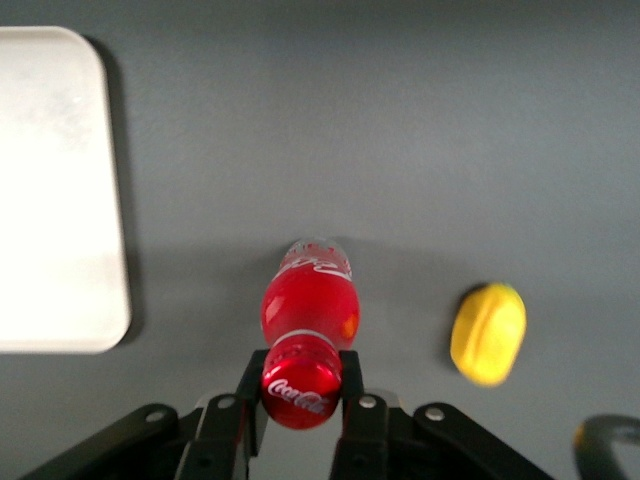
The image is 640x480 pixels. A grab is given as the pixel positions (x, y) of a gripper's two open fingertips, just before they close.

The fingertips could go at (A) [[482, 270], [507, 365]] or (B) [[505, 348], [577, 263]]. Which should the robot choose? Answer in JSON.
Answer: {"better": "A", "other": "finger_hits_object"}

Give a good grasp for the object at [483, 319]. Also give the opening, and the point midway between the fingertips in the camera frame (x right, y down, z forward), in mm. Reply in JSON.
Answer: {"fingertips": [[430, 330], [531, 327]], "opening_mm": 84, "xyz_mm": [131, 74, 320]}

